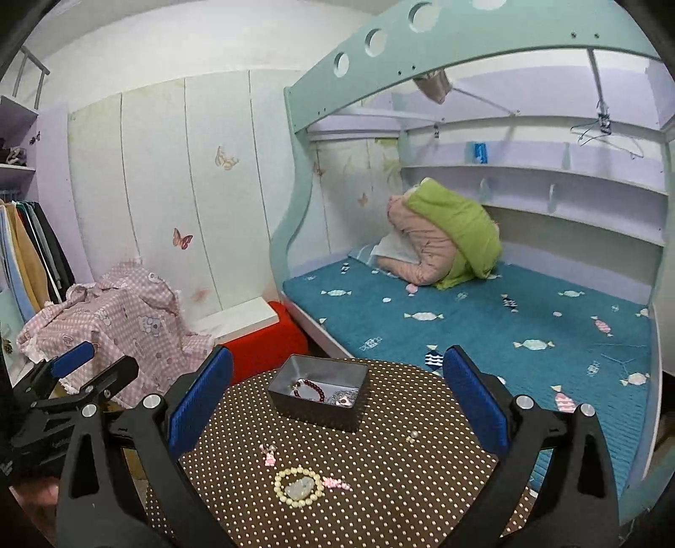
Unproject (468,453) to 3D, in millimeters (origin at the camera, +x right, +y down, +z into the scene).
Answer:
(184, 250, 265)

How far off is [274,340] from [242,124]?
1251 millimetres

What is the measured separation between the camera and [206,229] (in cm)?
133.3

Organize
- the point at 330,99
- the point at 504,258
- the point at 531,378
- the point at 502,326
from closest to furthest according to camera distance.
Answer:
the point at 531,378 < the point at 502,326 < the point at 330,99 < the point at 504,258

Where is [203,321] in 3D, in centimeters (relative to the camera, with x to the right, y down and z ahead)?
(-79.5, 28.1, 139.0)

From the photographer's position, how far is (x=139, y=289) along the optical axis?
0.92m

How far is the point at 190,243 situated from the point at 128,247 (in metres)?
0.39

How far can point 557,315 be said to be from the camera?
2.770ft

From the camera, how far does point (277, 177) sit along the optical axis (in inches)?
57.70

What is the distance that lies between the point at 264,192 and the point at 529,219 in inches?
62.64

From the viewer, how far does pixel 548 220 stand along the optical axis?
1.09m

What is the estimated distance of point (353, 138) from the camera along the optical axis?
1.63 meters

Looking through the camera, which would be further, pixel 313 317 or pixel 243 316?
pixel 243 316

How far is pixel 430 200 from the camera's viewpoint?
1.30m

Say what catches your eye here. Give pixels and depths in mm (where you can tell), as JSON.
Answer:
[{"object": "round brown dotted table", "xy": [401, 464], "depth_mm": 280}, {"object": "pink hair clip", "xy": [336, 483], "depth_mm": 262}, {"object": "silver chain", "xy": [345, 397]}, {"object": "small pearl stud", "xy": [414, 435], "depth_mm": 316}, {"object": "pink earring", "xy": [268, 454], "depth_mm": 313}, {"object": "cream bead bracelet", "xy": [298, 486]}]

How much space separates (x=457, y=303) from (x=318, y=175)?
3.728ft

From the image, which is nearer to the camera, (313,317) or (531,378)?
(531,378)

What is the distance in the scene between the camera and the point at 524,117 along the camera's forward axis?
0.99m
